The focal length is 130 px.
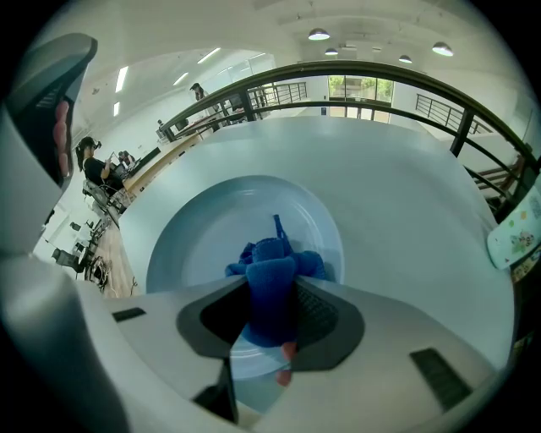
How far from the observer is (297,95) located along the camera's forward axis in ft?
15.104

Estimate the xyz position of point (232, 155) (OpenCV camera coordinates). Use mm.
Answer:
(-116, -176, 377)

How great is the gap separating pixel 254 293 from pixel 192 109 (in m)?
1.528

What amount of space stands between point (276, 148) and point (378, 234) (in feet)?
1.035

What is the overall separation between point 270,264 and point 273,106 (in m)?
0.994

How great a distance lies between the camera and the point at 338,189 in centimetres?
19.5

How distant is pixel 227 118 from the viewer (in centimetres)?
94.5

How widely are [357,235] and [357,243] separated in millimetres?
11

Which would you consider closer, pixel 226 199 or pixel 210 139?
pixel 226 199

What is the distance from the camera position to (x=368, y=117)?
4726 mm

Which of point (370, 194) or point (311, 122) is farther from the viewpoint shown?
point (311, 122)

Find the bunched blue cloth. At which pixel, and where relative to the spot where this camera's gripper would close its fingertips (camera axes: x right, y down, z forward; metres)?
(273,283), offset (0.010, 0.000, -0.023)

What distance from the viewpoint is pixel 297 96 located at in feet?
15.178

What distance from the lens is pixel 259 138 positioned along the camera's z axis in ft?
1.392

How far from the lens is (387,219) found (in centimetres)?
14.0

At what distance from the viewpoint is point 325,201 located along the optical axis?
0.186m

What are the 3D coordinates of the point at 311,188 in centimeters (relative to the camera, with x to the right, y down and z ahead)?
(7.3, -3.9, 21.1)

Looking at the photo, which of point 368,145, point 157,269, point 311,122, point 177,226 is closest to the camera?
point 157,269
